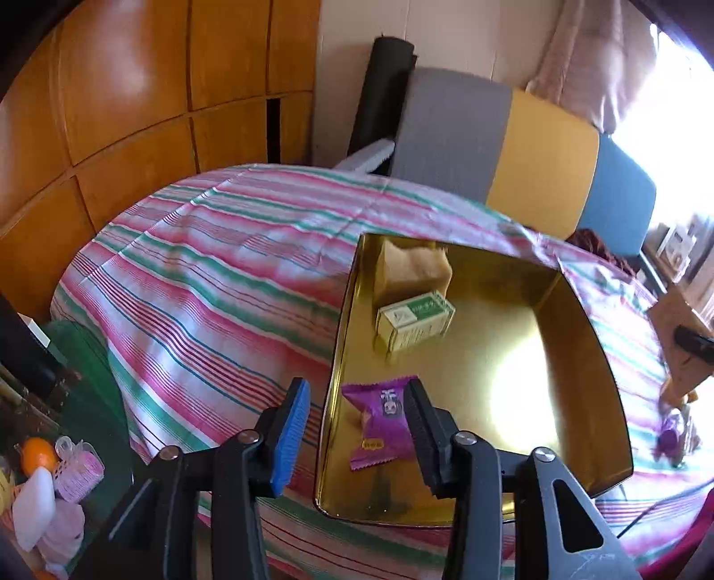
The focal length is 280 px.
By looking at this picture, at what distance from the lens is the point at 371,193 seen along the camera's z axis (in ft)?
1.537

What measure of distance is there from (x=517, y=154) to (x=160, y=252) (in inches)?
40.70

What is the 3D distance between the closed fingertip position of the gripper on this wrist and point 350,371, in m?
0.105

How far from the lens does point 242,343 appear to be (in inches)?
9.60

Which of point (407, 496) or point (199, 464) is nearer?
point (199, 464)

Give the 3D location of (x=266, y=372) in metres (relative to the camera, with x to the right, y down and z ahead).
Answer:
(-0.077, 0.052, 0.225)

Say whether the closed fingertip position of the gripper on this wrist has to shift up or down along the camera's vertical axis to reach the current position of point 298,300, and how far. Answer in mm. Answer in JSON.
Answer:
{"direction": "up", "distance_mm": 47}

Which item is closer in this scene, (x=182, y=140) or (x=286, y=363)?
(x=286, y=363)

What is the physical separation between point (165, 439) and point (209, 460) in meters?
0.165

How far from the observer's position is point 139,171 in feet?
1.505

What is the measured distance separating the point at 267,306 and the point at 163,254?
0.691 feet

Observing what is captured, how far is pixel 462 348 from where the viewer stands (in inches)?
10.22

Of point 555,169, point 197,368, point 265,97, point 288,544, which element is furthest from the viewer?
point 265,97

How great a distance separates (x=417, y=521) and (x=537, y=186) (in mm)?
1019

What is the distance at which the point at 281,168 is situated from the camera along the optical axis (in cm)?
54.1

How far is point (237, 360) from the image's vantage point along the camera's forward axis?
0.231 metres

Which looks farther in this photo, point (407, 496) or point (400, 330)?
point (400, 330)

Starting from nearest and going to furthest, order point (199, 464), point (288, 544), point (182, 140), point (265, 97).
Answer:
point (199, 464) < point (288, 544) < point (182, 140) < point (265, 97)

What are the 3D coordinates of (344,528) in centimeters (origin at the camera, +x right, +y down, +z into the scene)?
(-0.7, 14.9, 14.6)

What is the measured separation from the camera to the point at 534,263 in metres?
0.288

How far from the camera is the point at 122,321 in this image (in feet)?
0.783

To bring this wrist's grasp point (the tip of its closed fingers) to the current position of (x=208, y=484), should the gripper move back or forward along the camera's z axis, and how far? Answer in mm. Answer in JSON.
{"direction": "back", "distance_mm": 73}

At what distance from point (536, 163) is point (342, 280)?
0.884 meters

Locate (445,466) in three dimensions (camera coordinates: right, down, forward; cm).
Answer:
(2.5, 4.2, 6.4)

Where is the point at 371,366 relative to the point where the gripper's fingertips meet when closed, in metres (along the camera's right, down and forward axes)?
(0.015, 0.014, 0.109)

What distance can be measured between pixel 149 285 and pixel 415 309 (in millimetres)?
323

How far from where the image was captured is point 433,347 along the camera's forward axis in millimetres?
257
